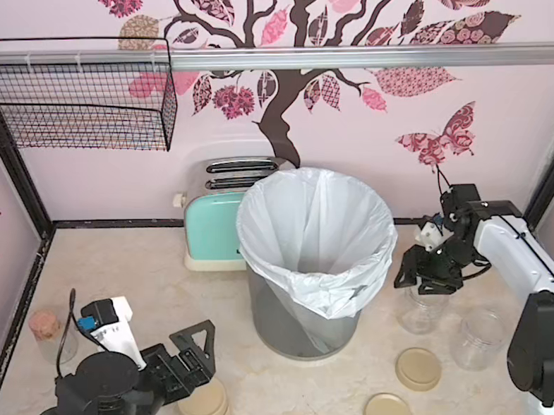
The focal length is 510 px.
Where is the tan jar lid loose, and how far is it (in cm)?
(418, 368), 98.3 cm
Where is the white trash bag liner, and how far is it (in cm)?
(329, 239), 98.9 cm
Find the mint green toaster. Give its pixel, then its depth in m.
(210, 200), 1.022 m
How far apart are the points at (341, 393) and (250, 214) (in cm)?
37.6
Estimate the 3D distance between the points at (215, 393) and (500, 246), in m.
0.489
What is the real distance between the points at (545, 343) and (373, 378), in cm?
41.9
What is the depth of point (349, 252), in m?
0.937
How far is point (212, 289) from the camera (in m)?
1.116
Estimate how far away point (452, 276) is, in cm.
88.0
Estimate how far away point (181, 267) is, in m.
1.134
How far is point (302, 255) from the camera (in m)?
1.019
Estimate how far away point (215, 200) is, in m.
1.023
